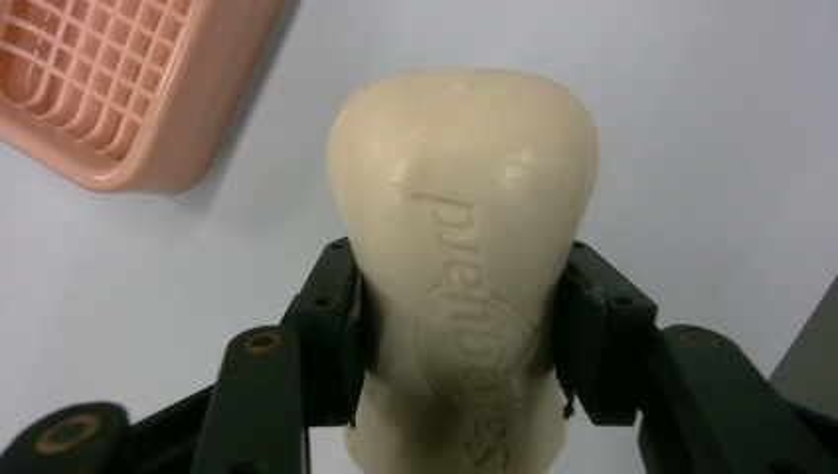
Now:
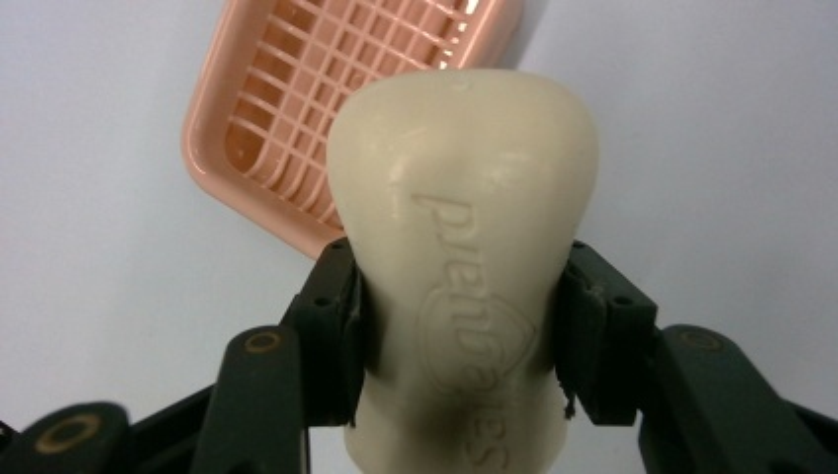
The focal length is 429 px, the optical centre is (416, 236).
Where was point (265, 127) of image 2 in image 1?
[43, 56]
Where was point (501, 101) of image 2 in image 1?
moved
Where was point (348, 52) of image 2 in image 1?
out of view
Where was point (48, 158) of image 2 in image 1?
out of view
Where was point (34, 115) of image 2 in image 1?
out of view
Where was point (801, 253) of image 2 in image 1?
hidden
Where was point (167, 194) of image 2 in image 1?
out of view
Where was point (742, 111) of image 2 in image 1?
[501, 40]
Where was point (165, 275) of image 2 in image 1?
out of view
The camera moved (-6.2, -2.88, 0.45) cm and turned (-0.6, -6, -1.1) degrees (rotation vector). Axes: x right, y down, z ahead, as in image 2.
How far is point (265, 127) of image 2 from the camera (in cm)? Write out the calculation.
Same point in image 1: (43, 56)
Lens distortion: small
Without the rotation = (43, 56) rotated by (0.6, 6, 1.1) degrees = (117, 59)
Shift in x = 117 − 265 = -148 px
Pixels from centre = 117 − 416 = -299 px
Depth = (focal length × move right − pixels from centre × move ahead) ÷ shift = (429 × (-6.2) − (-299) × 0.45) ÷ (-148) = (-2659.8 − (-134.55)) ÷ (-148) = -2525.25 ÷ (-148) = 17.1 cm
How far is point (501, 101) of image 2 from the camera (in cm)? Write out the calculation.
Same point in image 1: it moved, so can't triangulate
Depth ≈ 7.7 cm
